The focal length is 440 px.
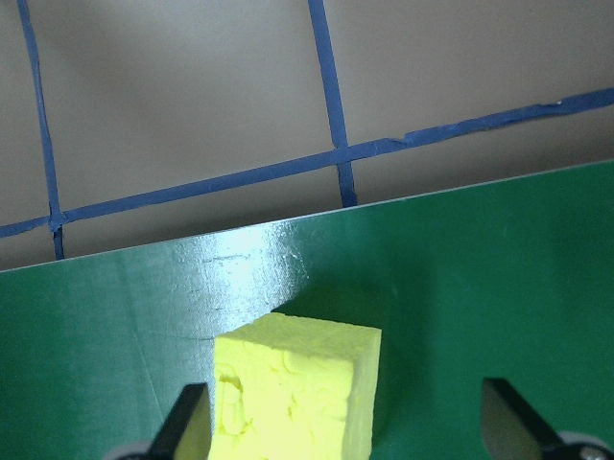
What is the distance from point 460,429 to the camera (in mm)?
206

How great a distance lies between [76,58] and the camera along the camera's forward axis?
357 millimetres

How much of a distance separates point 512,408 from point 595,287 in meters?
0.103

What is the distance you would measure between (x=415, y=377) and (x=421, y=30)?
20.7 cm

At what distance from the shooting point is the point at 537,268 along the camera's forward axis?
0.202m

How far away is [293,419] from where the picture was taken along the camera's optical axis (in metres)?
0.175

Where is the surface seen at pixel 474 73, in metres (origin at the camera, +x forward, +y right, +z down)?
(0.268, 0.099, -0.095)

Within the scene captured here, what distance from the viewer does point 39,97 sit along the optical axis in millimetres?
368

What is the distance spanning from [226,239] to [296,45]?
14.6cm

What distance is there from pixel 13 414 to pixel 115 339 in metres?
0.098

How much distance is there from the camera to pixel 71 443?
0.912 ft

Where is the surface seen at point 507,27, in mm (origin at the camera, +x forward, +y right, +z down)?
(263, 117, -120)

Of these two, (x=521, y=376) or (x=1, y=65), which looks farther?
(x=1, y=65)

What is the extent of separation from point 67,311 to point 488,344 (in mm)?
248

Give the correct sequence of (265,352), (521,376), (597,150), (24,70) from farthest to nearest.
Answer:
(24,70) > (597,150) > (521,376) > (265,352)

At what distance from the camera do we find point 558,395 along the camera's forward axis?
0.195m

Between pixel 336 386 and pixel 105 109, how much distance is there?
29.1 centimetres

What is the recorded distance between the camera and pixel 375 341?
0.691 feet

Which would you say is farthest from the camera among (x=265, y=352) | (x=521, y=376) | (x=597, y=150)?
(x=597, y=150)

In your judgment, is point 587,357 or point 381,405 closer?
point 587,357

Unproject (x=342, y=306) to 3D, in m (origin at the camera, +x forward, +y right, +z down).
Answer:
(0.229, 0.017, 0.040)

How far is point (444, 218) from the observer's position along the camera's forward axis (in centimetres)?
21.4

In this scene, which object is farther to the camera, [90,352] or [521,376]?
[90,352]
